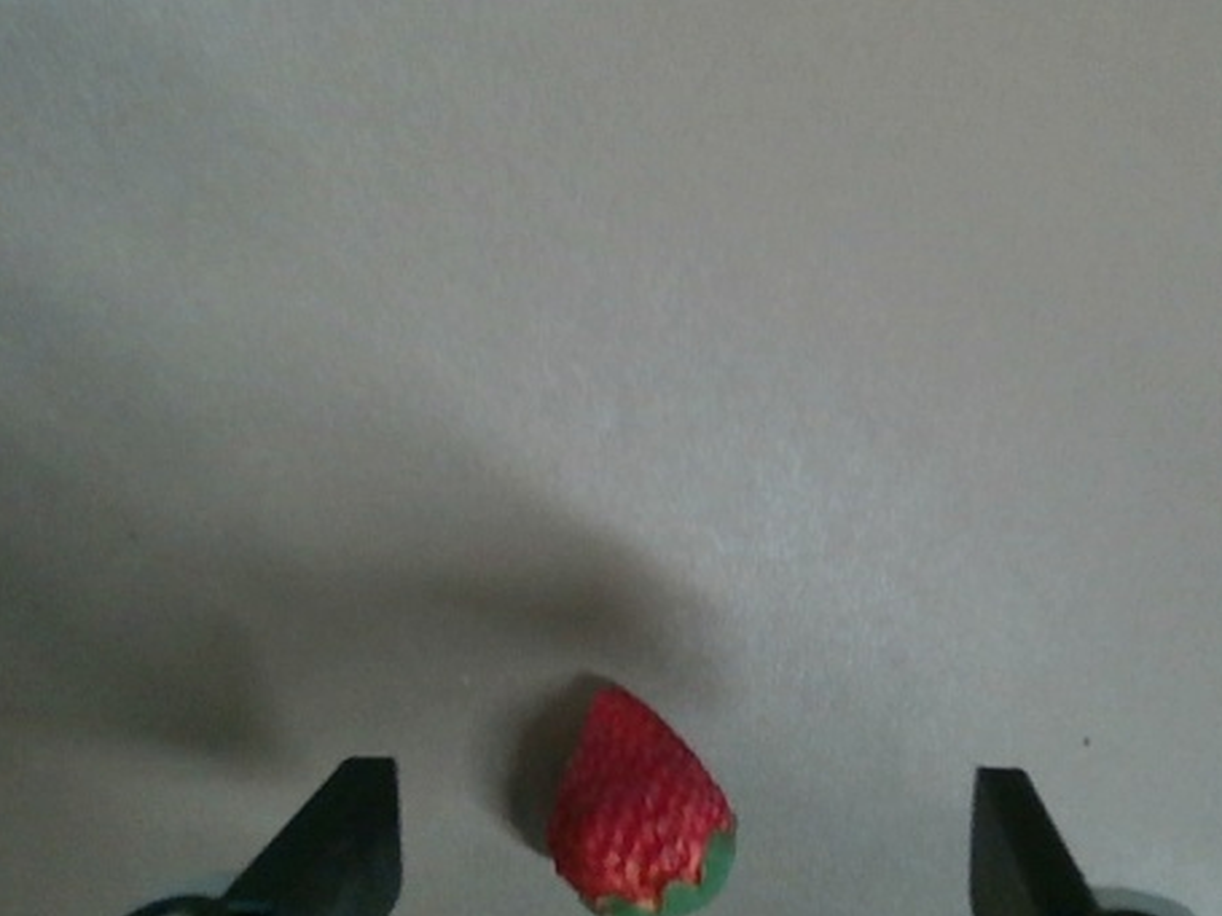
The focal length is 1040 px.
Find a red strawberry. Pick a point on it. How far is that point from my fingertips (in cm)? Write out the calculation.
Where the fingertips would meet: at (687, 832), depth ≈ 16.4 cm
Red strawberry: at (640, 817), depth ≈ 17.2 cm
Forward = object depth - fingertip depth = 17.2 - 16.4 = 0.8 cm
Right of the fingertips ≈ -0.8 cm
Down from the fingertips ≈ 0.0 cm
Straight-line distance = √(forward² + right² + down²) = √(0.8² + (-0.8)² + 0.0²) = 1.1 cm
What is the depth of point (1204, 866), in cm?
24.9
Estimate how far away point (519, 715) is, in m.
0.18
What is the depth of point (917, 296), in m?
0.20
